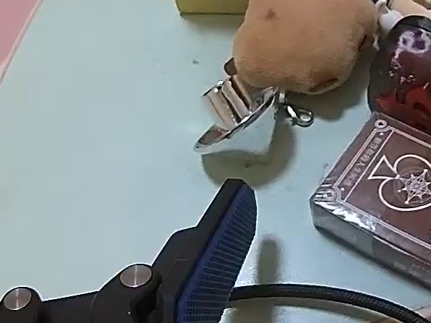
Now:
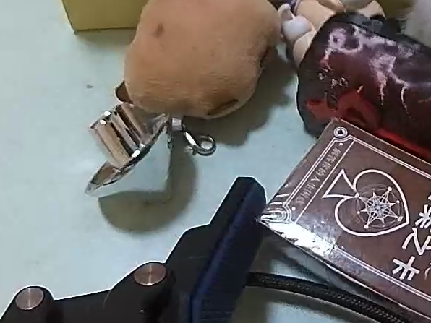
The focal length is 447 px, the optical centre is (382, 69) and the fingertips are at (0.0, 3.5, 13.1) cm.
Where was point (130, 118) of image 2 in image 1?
[241, 89]
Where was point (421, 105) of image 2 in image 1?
out of view
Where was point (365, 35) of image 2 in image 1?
out of view
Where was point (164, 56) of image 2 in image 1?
[275, 36]
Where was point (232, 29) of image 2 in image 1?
[337, 16]
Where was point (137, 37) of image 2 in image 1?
[247, 20]
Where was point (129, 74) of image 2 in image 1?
[238, 52]
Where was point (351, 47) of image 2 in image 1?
[419, 48]
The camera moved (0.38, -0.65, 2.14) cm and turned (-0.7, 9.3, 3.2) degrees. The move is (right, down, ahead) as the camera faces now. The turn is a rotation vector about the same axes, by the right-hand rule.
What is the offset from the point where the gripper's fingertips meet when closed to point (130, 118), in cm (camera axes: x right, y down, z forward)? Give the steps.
Match in image 1: (241, 89)
Lens distortion: too large to triangulate
Depth: about 12.0 cm
Right of the camera: about -7.7 cm
Down from the camera: about 1.5 cm
From the fingertips = (right, down, depth) - fingertips = (-7.7, 1.5, 12.0) - (0.0, 3.5, 13.1) = (-7.7, -2.0, -1.1) cm
Between the fingers? no
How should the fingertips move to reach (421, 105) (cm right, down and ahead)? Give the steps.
Match in image 1: out of view, so can't triangulate
Depth: about 12.2 cm
Right of the camera = (x - centre x) * depth / focal length = (421 - 382) * 12.2 / 447 = 1.1 cm
Down from the camera = (y - centre y) * depth / focal length = (105 - 69) * 12.2 / 447 = 1.0 cm
From the fingertips = (right, down, depth) - fingertips = (1.1, 1.0, 12.2) - (0.0, 3.5, 13.1) = (1.1, -2.5, -0.9) cm
Between the fingers? no
